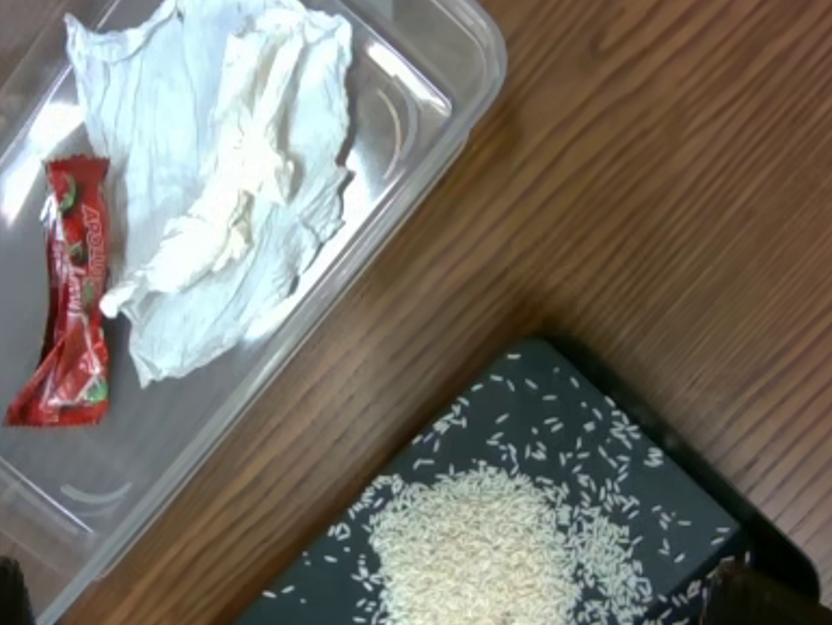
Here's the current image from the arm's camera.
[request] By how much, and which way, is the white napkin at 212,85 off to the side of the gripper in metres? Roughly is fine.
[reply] About 0.07 meters to the left.
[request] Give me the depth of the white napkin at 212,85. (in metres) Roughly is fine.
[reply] Looks like 0.32 meters.
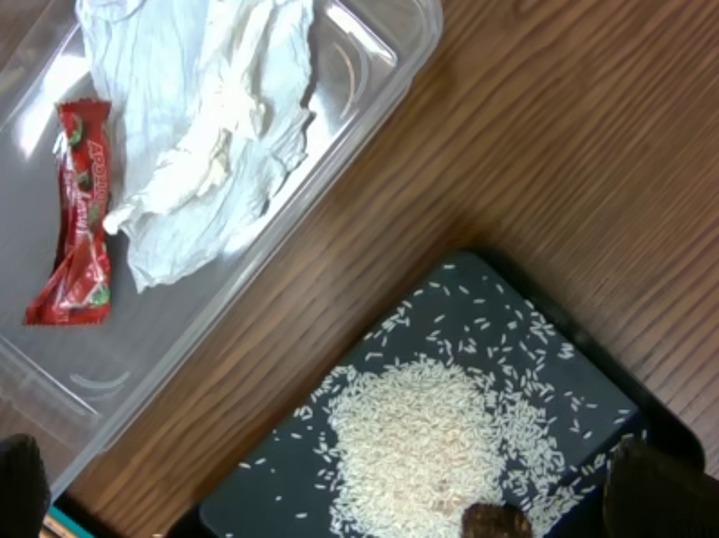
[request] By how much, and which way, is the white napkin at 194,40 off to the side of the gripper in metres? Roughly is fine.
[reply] About 0.07 meters to the left.
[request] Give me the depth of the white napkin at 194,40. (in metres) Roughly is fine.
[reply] Looks like 0.32 meters.
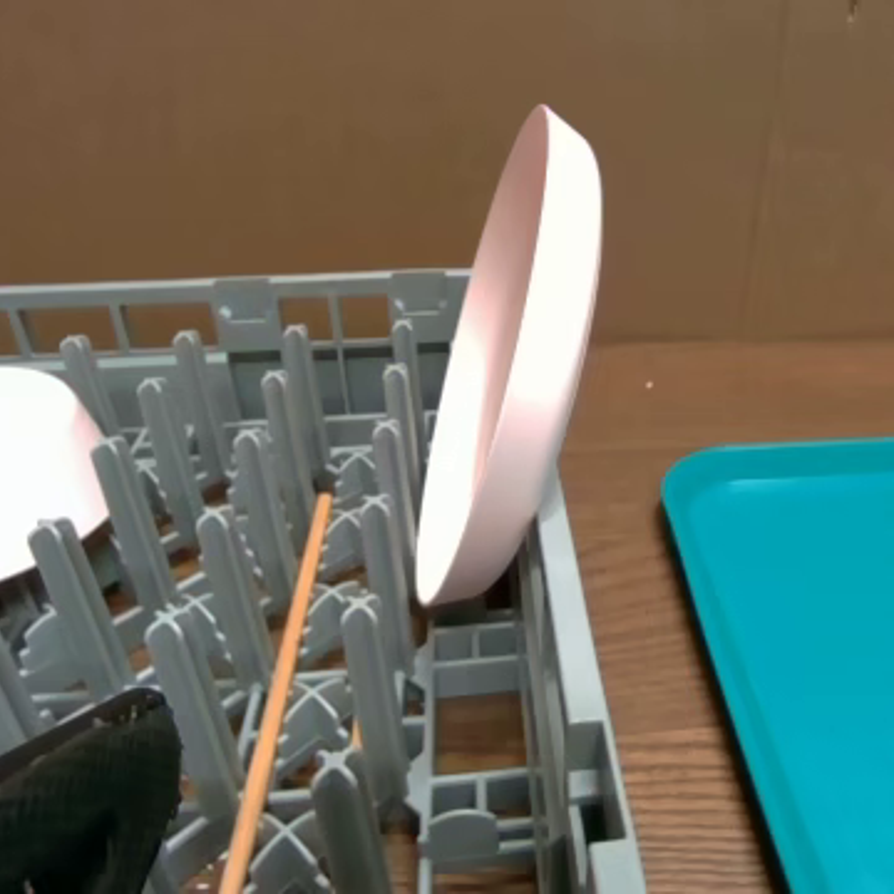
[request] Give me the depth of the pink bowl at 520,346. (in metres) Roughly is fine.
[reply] Looks like 0.21 meters.
